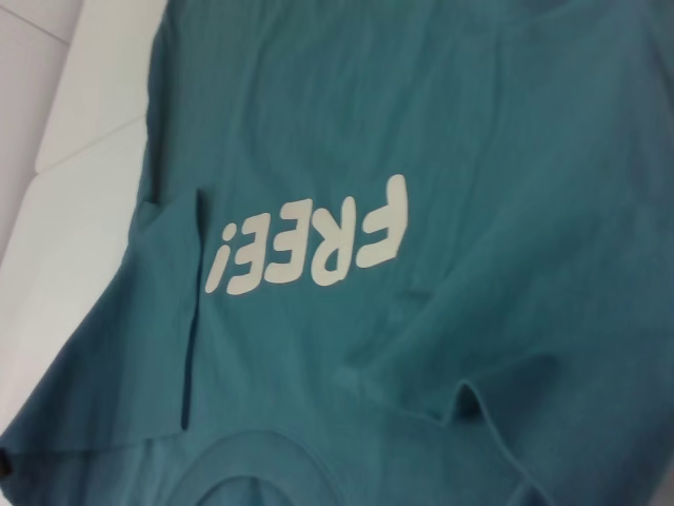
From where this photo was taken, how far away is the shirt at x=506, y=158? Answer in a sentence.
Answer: From the lens, the shirt at x=506, y=158 is about 11.2 in away.
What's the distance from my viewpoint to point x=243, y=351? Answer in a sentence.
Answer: Point x=243, y=351 appears at a camera distance of 14.8 in.
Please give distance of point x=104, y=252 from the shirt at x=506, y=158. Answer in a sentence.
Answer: In the real scene, point x=104, y=252 and the shirt at x=506, y=158 are separated by 16.5 in, point to point.
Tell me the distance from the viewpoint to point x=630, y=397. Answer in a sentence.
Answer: From the lens, point x=630, y=397 is about 8.4 in away.
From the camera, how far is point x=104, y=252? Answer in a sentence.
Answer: The z-distance from the camera to point x=104, y=252 is 23.0 in.
